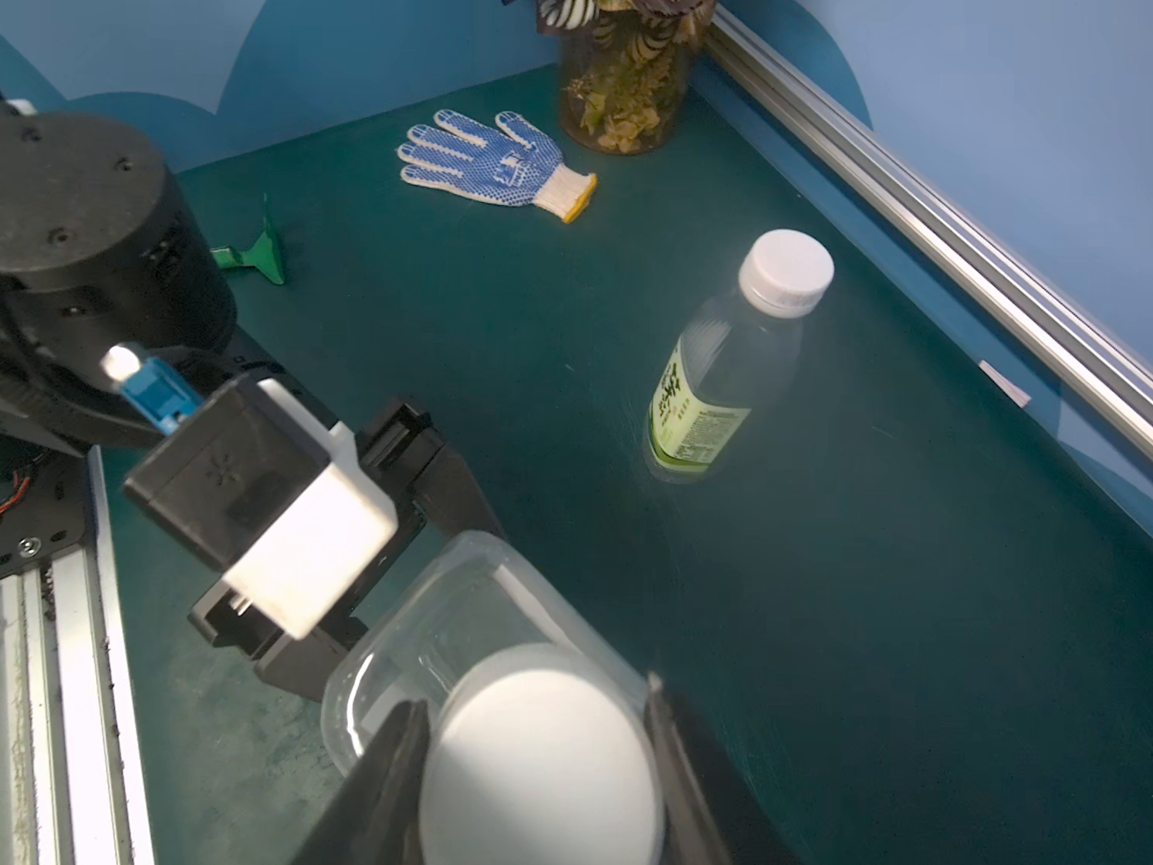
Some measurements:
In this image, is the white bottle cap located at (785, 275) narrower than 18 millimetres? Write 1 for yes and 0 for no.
0

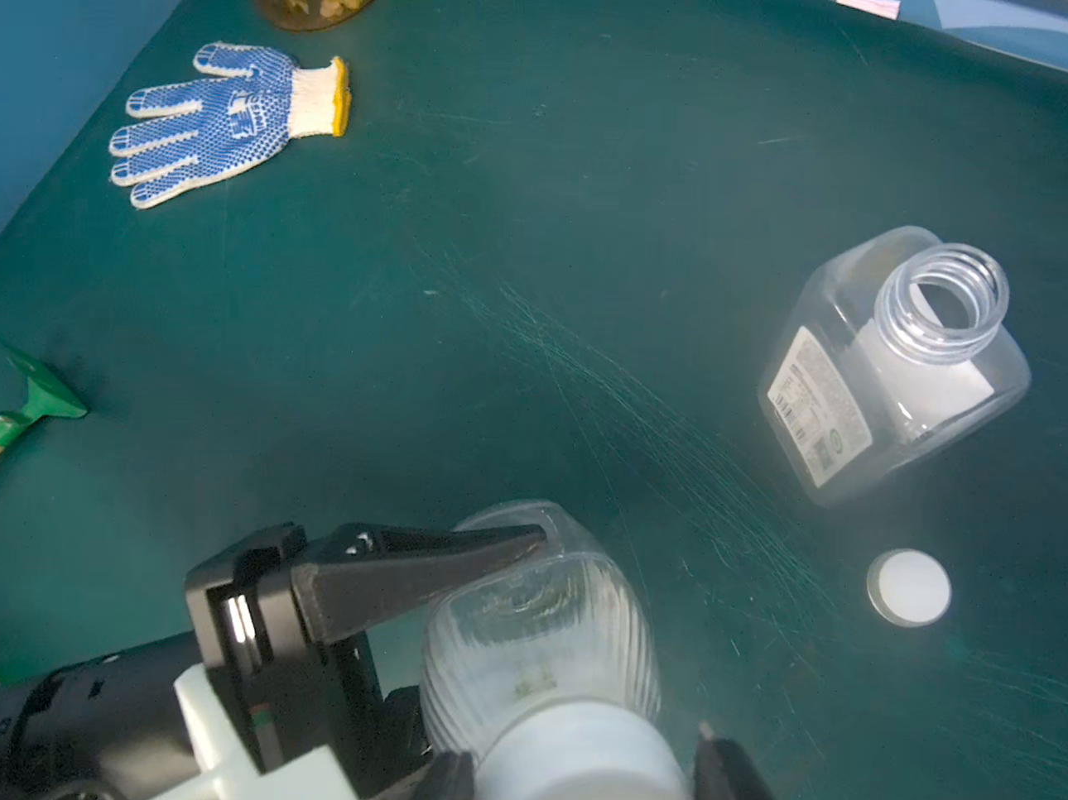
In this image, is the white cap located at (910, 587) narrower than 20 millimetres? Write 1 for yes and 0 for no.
0

